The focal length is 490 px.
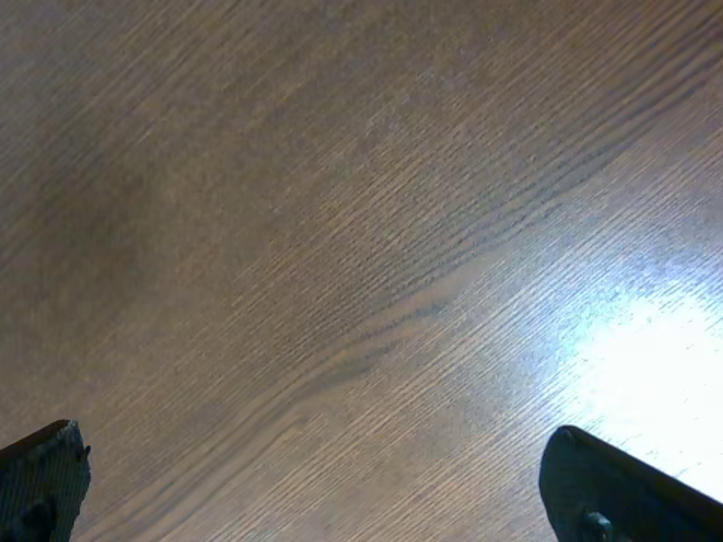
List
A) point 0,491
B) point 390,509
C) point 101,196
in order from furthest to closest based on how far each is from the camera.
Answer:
point 390,509
point 101,196
point 0,491

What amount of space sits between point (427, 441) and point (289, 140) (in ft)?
0.577

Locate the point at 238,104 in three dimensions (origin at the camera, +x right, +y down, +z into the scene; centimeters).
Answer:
(-6.4, -8.7, 24.8)

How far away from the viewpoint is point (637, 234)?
10.44 inches

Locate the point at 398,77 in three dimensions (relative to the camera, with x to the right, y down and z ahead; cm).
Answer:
(1.8, -9.9, 25.2)

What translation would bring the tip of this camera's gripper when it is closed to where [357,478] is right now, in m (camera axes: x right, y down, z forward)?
(0.007, 0.078, 0.172)

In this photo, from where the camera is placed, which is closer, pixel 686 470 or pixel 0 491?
pixel 0 491

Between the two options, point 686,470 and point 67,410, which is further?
point 686,470

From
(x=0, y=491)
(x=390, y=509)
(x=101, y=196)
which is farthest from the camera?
(x=390, y=509)

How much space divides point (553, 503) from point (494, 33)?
230 mm

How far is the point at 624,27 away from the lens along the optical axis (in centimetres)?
25.7

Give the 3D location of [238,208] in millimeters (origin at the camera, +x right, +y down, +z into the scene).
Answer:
(-65, -33, 252)

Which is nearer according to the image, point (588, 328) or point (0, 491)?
point (0, 491)

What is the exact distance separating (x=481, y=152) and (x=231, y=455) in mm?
209

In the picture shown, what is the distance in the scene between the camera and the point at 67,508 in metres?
0.083

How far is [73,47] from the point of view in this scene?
0.791 feet

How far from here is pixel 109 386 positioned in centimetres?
25.5

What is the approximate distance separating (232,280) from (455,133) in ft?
0.456

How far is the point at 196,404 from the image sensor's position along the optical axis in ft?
0.849

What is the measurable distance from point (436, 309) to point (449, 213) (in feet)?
0.166

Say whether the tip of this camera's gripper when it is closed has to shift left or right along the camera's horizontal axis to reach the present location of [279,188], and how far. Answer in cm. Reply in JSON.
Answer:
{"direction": "left", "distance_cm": 3.4}

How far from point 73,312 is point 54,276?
0.022 meters

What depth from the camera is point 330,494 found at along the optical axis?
0.874ft

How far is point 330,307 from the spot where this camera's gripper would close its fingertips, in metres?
0.165

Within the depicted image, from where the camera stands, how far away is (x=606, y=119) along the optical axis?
26.0 centimetres

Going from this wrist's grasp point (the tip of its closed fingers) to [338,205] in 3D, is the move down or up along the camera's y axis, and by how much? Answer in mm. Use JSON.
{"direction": "up", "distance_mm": 69}

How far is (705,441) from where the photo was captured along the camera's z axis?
0.905 feet
